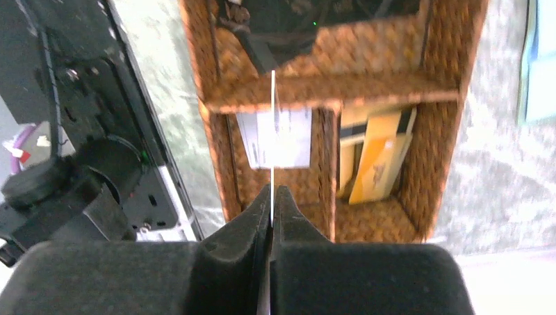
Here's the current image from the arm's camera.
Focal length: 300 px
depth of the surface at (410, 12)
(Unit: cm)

Looks like 25.0 cm.

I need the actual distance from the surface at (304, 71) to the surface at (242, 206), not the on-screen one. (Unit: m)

Roughly 0.170 m in a straight line.

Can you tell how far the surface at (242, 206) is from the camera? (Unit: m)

About 0.353 m.

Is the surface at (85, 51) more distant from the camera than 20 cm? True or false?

true

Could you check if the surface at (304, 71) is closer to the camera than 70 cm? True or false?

true

